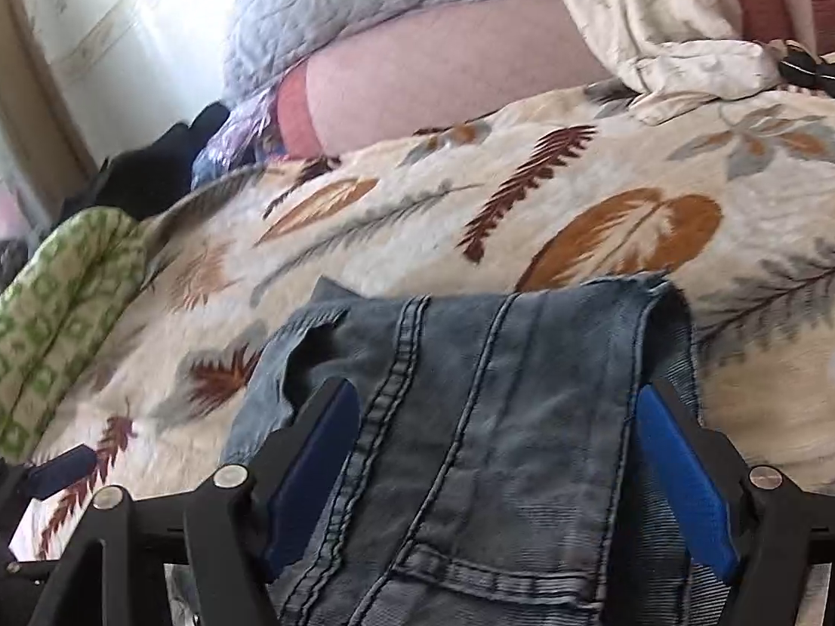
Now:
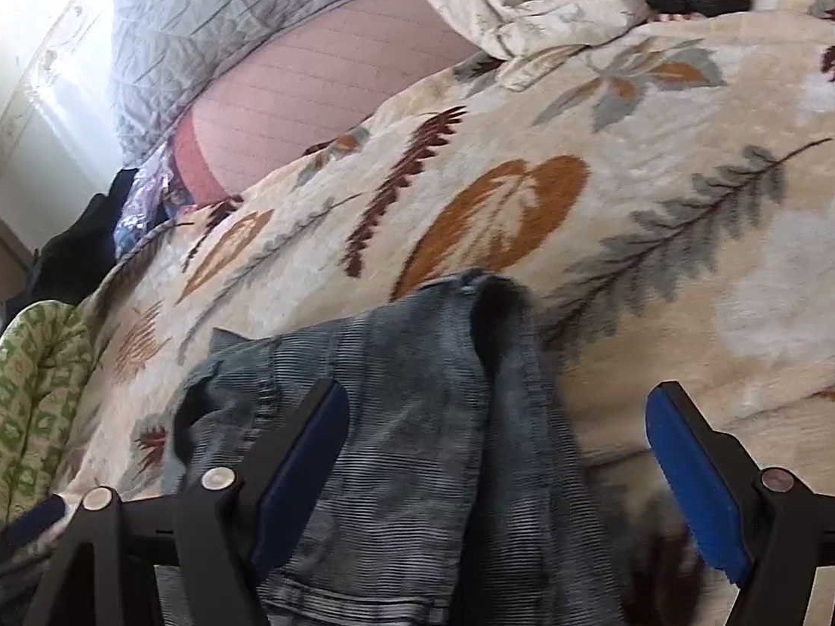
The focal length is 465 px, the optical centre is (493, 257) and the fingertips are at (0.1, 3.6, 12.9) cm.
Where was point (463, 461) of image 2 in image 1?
[614, 451]
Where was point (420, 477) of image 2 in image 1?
[572, 460]
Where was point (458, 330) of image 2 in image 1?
[630, 328]
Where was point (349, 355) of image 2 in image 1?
[513, 329]
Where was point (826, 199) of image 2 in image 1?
out of view
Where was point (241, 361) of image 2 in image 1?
[375, 314]
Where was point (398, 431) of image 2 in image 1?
[553, 413]
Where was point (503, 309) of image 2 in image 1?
[670, 317]
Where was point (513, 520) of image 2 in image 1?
[661, 511]
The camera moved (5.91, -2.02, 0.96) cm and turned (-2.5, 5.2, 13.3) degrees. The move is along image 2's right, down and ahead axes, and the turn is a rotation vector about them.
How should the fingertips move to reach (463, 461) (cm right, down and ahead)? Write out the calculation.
Match in image 1: (614, 451)
Lens distortion: too large to triangulate
Estimated depth: about 16.5 cm
Right of the camera: about -1.1 cm
Down from the camera: about 7.7 cm
From the fingertips = (right, down, depth) - fingertips = (-1.1, 7.7, 16.5) - (0.1, 3.6, 12.9) = (-1.2, 4.1, 3.6) cm
Between the fingers? no
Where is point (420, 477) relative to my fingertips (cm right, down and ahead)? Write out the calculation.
Match in image 1: (572, 460)
Lens distortion: too large to triangulate
Estimated depth: about 16.0 cm
Right of the camera: about -2.8 cm
Down from the camera: about 8.3 cm
From the fingertips = (right, down, depth) - fingertips = (-2.8, 8.3, 16.0) - (0.1, 3.6, 12.9) = (-2.9, 4.7, 3.1) cm
Between the fingers? no
